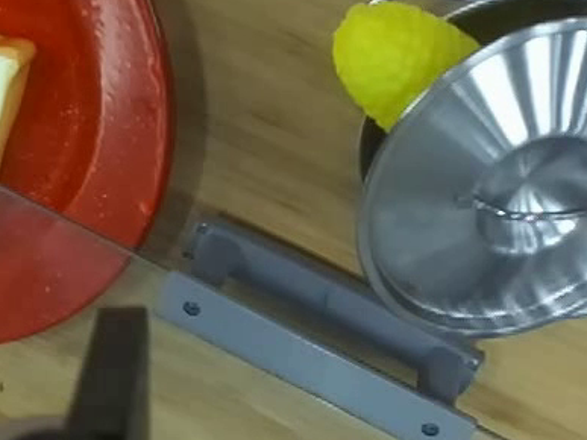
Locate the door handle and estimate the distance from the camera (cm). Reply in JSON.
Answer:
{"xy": [314, 346], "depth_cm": 42.1}

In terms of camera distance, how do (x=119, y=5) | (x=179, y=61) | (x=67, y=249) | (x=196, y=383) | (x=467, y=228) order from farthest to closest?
(x=196, y=383), (x=67, y=249), (x=179, y=61), (x=119, y=5), (x=467, y=228)

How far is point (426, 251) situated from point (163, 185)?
0.13m

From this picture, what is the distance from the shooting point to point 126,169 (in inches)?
17.93

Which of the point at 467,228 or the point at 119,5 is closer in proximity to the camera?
the point at 467,228

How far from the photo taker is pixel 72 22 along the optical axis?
0.44 metres

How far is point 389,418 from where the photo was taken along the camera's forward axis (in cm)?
42.8

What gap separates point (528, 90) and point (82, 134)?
0.20m

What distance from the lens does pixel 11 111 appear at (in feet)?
1.49

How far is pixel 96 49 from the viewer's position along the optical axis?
0.44 meters

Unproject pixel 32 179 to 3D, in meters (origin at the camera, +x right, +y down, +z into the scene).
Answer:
(-0.113, -0.017, 0.477)

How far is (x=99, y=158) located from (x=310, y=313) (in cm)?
10.8

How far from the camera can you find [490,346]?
0.48m

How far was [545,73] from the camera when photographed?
1.104 ft

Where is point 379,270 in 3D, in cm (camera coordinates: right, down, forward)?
(2.8, 1.7, 36.9)

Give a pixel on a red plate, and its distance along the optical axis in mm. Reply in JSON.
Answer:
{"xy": [102, 44], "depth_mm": 434}

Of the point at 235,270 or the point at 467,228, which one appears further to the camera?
the point at 235,270

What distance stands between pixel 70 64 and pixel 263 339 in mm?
137

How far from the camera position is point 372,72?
13.09 inches
